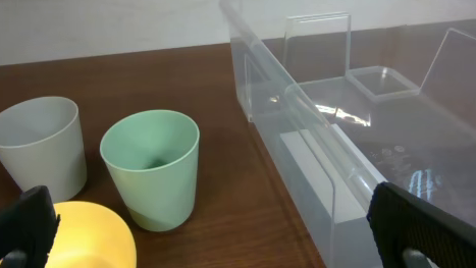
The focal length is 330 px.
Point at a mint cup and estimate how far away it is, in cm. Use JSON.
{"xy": [150, 142], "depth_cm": 30.7}
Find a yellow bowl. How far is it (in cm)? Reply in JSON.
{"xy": [94, 240], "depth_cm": 25.9}
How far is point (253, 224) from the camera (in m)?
0.290
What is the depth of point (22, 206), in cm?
8.0
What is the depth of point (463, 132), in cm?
37.8
